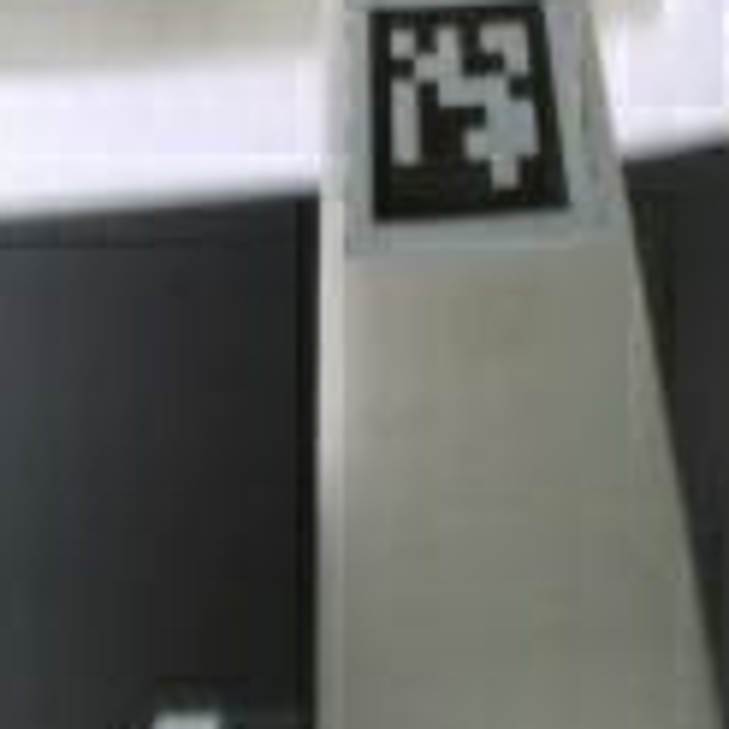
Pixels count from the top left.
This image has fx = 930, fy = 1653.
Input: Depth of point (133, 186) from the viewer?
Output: Approximately 21.6 cm.
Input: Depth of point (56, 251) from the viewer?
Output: Approximately 26.5 cm.
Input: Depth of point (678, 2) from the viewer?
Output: Approximately 19.4 cm.
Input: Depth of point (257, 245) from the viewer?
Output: Approximately 26.4 cm.
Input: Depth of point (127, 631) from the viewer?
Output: Approximately 33.6 cm.
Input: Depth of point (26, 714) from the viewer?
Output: Approximately 35.5 cm.
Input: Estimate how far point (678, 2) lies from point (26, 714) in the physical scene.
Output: Approximately 27.2 cm.
